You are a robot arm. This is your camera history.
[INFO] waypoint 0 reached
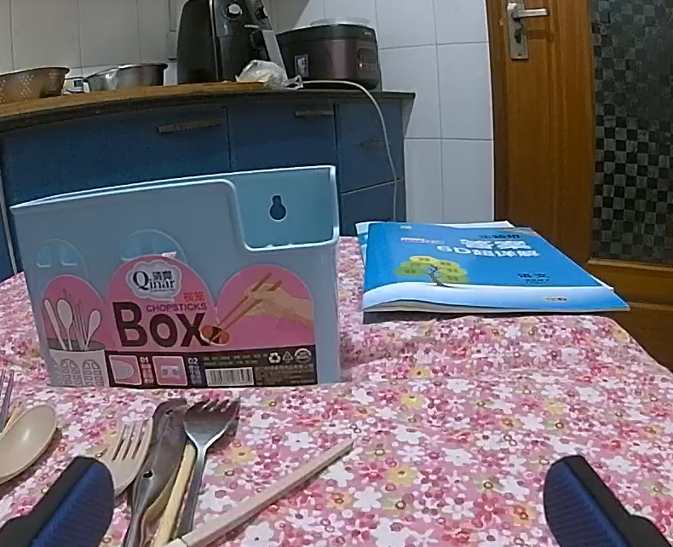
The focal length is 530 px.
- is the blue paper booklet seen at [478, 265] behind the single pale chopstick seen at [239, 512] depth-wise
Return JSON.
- {"result": true}
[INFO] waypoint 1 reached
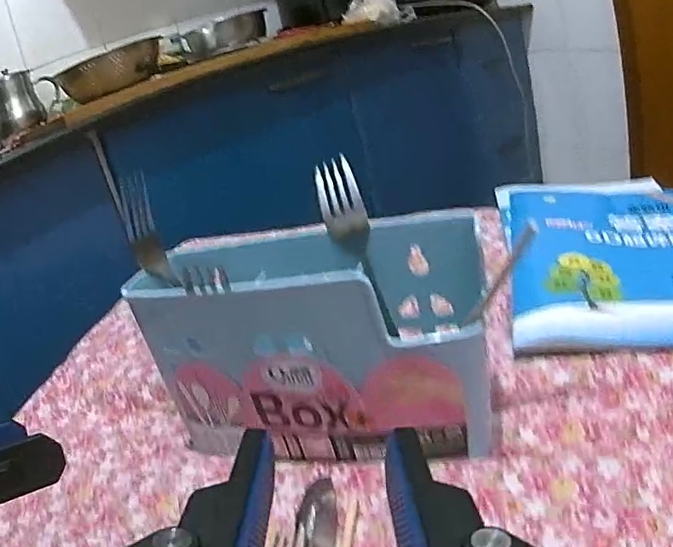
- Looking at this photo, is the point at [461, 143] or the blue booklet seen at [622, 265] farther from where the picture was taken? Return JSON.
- {"result": "point at [461, 143]"}
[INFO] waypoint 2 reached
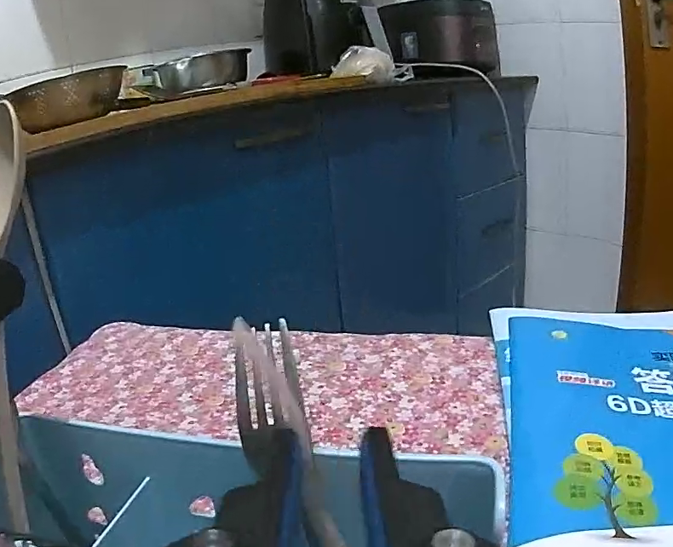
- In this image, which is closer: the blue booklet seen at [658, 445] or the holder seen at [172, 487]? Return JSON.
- {"result": "holder"}
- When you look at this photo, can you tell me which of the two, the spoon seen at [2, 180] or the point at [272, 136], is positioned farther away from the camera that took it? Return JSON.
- {"result": "point at [272, 136]"}
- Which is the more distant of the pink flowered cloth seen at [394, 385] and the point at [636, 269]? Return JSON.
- {"result": "point at [636, 269]"}
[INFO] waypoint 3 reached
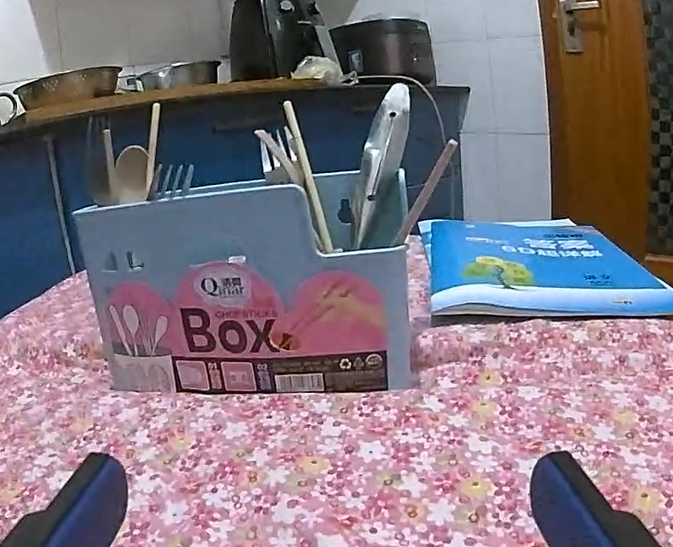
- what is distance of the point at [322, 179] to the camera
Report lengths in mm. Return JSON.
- {"result_mm": 311}
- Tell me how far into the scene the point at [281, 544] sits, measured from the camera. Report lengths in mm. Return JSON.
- {"result_mm": 171}
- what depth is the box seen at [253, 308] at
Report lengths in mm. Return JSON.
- {"result_mm": 267}
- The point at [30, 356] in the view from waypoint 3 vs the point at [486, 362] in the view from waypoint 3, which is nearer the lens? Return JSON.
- {"result": "point at [486, 362] in the view from waypoint 3"}
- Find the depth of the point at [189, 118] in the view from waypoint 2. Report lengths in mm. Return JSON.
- {"result_mm": 644}
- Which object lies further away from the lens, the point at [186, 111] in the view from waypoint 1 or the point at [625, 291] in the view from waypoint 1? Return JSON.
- {"result": "point at [186, 111] in the view from waypoint 1"}
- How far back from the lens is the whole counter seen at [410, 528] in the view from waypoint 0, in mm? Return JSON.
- {"result_mm": 167}
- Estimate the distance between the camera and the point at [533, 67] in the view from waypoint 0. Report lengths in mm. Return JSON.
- {"result_mm": 1245}
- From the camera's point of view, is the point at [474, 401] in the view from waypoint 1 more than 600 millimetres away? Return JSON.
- {"result": false}
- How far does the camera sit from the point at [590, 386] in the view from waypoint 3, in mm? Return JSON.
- {"result_mm": 248}
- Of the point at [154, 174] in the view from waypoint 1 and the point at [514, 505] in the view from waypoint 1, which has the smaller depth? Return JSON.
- {"result": "point at [514, 505] in the view from waypoint 1"}
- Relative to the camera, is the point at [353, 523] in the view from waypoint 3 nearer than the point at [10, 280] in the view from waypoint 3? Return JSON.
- {"result": true}
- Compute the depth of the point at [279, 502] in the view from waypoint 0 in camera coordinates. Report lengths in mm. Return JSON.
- {"result_mm": 183}
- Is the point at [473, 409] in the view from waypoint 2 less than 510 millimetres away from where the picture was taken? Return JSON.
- {"result": true}
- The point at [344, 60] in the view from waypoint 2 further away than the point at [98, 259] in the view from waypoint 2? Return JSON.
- {"result": true}
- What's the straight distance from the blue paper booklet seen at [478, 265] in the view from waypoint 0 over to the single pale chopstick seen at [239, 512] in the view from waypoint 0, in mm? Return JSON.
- {"result_mm": 324}
